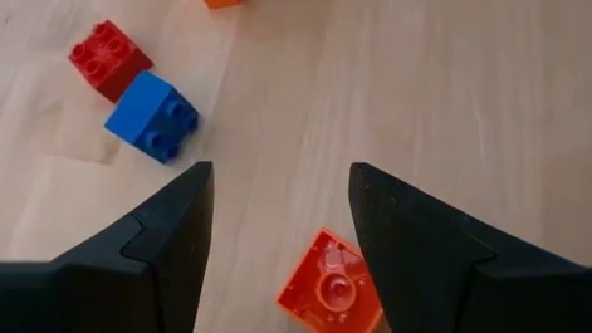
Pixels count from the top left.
Question: Picture a shutter sliding up over the image from the bottom. Which gets covered first: the red block seen at x=107, y=57 or the small orange block seen at x=328, y=298?
Answer: the small orange block

Question: From the camera's view, which side of the gripper, right or left, is opposite the side the small blue block seen at x=152, y=120 is on?
Answer: right

Question: Suppose a robot drags the small blue block seen at x=152, y=120 a little to the left. Relative to the image, is that away from the centre or toward the centre?
Answer: away from the centre

Question: If you read the image row by row starting at the bottom edge, which of the small blue block seen at x=152, y=120 or the red block seen at x=107, y=57 comes up first?
Answer: the small blue block

Question: Suppose someone nudged the red block seen at x=107, y=57 farther from the gripper. In the camera's view, would it shift right or left?
Answer: left

Question: If I poke the right side of the small orange block seen at x=328, y=298, as seen in the image, does it move closer to the red block seen at x=107, y=57?
Answer: yes

